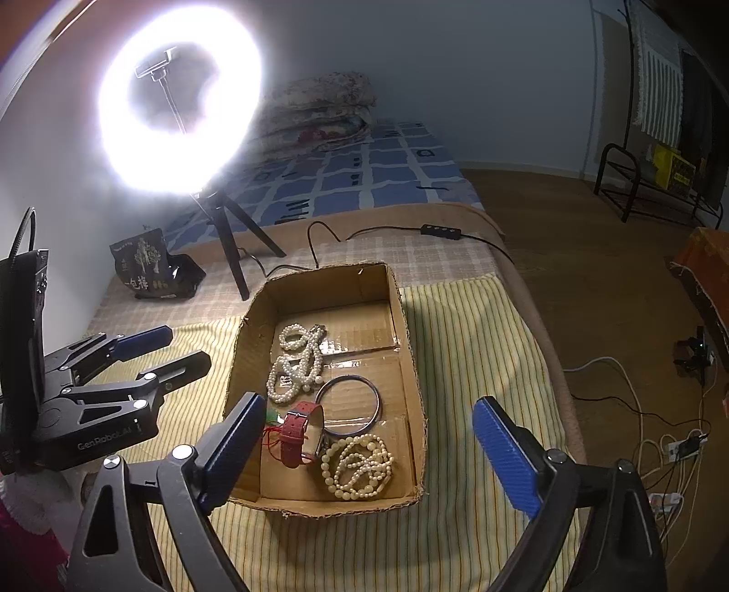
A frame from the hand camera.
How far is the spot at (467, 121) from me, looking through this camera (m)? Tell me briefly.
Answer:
I'd say 1.235 m.
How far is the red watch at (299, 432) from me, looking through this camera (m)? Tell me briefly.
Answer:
I'd say 0.208 m.
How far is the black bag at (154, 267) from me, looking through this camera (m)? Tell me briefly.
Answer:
I'd say 0.415 m.
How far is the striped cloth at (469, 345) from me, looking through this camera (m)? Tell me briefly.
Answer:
I'd say 0.303 m.
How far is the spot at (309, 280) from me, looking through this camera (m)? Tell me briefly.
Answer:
I'd say 0.344 m.
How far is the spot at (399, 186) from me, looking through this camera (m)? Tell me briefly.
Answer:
I'd say 0.648 m.
